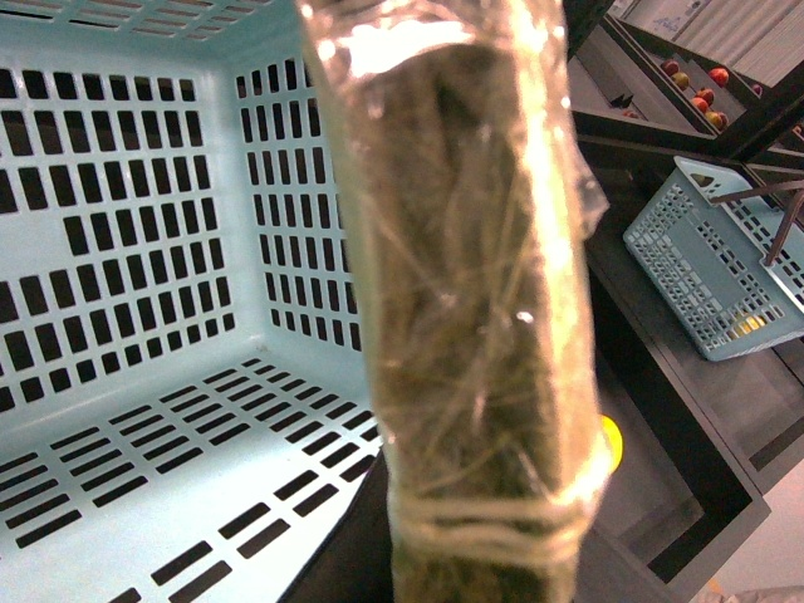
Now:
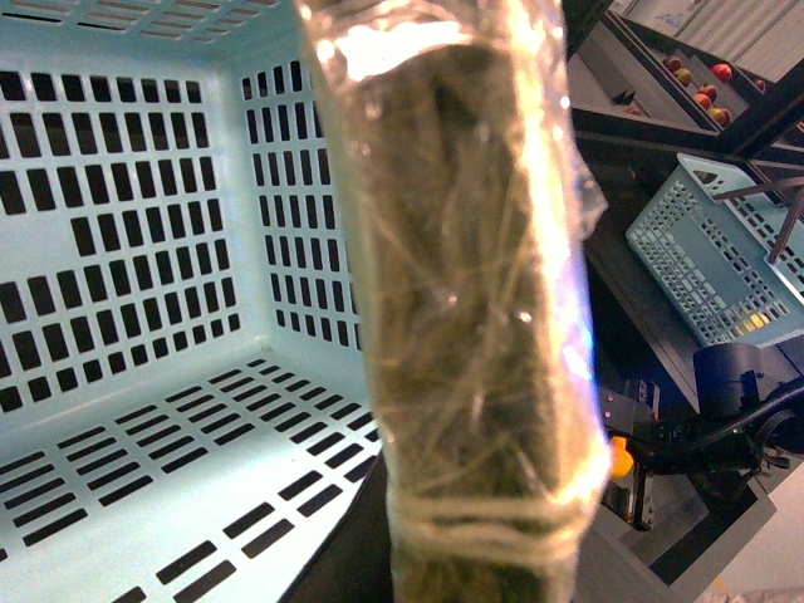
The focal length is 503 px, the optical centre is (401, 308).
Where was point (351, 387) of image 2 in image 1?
[347, 386]
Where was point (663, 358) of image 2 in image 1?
[660, 360]
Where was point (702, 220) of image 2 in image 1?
[699, 223]
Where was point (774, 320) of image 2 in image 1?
[769, 323]
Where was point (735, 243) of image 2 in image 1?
[731, 246]
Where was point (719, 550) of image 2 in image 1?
[714, 550]
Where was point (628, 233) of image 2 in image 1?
[626, 235]
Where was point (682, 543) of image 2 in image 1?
[678, 543]
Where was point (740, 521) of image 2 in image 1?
[735, 522]
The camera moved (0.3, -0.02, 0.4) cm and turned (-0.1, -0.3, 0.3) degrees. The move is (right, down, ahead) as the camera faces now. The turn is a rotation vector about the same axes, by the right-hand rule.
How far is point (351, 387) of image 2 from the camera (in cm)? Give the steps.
In image 1: (347, 386)
Lens distortion: small
Corrected for the turn = (347, 386) rotated by (0.1, 0.3, -0.3) degrees = (350, 385)
Shift in y = 385 − 387 = -2 px, too small to triangulate
Estimated depth ≈ 33.1 cm
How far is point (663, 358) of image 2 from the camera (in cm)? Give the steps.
In image 1: (660, 360)
Lens distortion: small
Corrected for the turn = (660, 360) rotated by (0.1, 0.3, -0.3) degrees = (664, 358)
Shift in x = 664 − 663 = 1 px, too small to triangulate
Estimated depth ≈ 76.7 cm
